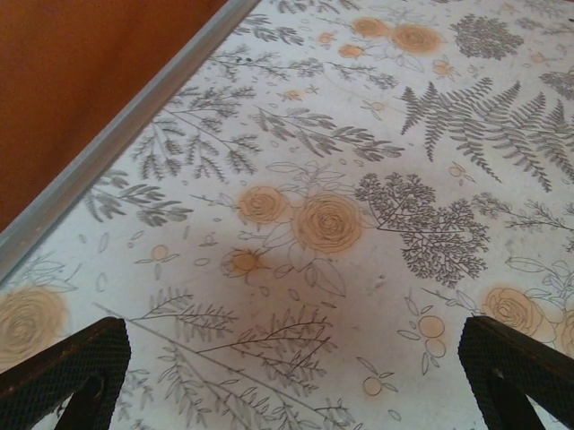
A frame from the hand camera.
The point at (239,123) sits deeper in the scene than the point at (163,228), by 1.6 inches.
Measured in 3D, the distance from the wooden wall seen at (81,63) to the point at (138,244) is 6.4 inches.
The distance between the lens and the metal rail seen at (108,148) is 10.0 inches.
In camera coordinates, the point at (138,244) has a depth of 7.9 inches.
